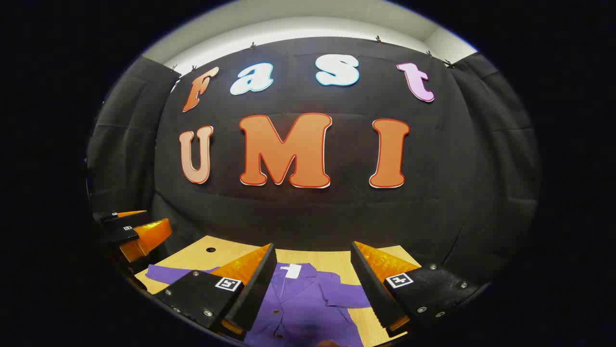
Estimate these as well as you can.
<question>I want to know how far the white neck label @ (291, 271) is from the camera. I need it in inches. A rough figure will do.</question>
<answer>Somewhere near 20 inches.</answer>
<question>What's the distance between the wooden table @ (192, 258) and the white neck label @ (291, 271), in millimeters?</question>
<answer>Approximately 487 millimeters.</answer>
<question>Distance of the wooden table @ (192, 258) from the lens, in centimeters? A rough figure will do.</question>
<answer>Somewhere near 47 centimeters.</answer>
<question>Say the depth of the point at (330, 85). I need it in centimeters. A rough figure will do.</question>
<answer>It's about 46 centimeters away.</answer>
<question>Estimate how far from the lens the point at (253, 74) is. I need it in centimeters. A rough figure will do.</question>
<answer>The depth is 49 centimeters.</answer>
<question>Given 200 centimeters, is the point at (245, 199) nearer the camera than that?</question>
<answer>Yep</answer>
